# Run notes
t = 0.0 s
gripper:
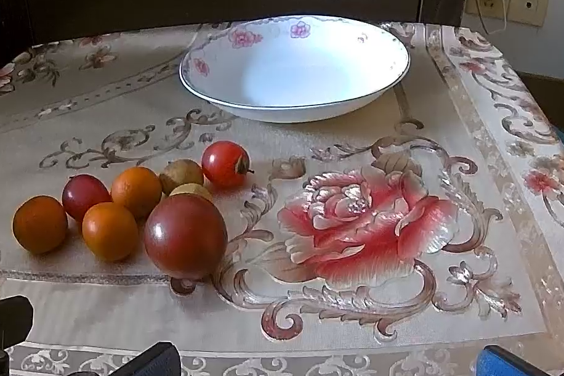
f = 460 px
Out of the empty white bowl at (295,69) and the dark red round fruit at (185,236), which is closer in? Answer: dark red round fruit
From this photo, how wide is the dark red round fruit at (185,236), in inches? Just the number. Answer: 1.7
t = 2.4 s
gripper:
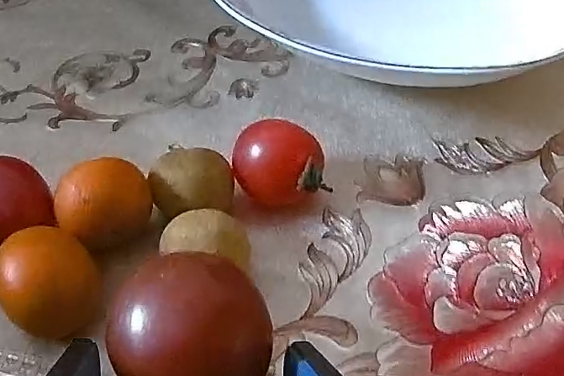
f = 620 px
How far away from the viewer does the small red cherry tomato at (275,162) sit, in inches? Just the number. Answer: 7.6
